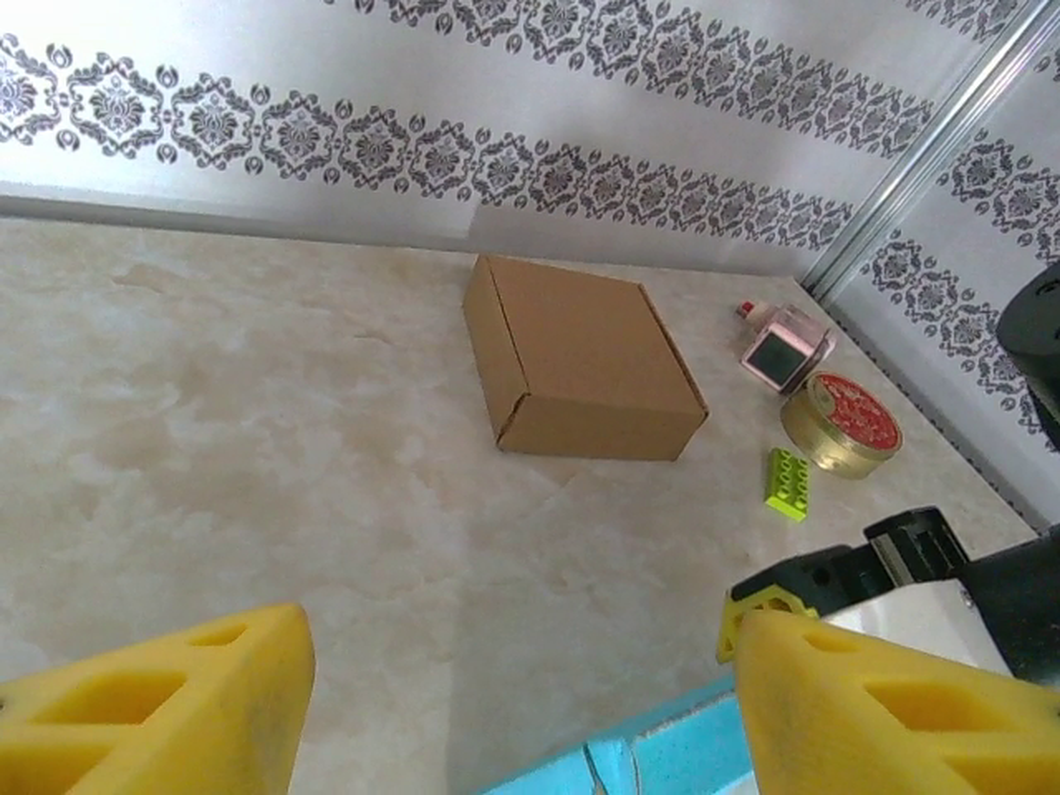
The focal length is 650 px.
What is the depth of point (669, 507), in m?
0.469
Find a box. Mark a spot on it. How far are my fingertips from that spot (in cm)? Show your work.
Where the fingertips would meet: at (524, 640), depth ≈ 9.4 cm
Box: at (587, 380), depth ≈ 44.7 cm
Ahead = object depth - fingertip depth = 44.7 - 9.4 = 35.3 cm
Right of the fingertips ≈ 4.6 cm
Down from the fingertips ≈ -5.0 cm
Total distance = √(ahead² + right² + down²) = √(35.3² + 4.6² + (-5.0)²) = 35.9 cm
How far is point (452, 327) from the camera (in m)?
0.520
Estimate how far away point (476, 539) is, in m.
0.390
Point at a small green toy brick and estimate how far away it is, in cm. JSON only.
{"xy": [789, 471], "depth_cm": 53.1}
